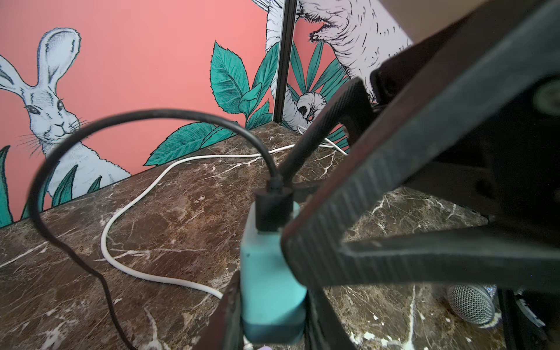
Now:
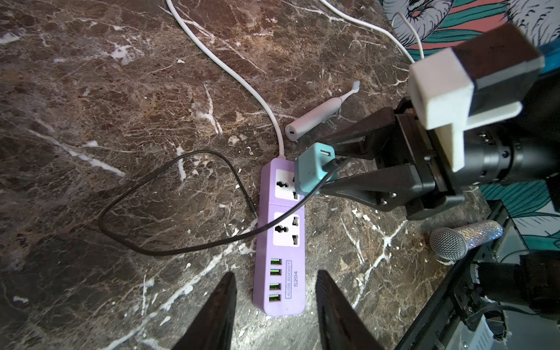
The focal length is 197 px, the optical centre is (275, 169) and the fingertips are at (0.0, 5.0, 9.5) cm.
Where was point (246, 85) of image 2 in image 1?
[181, 282]
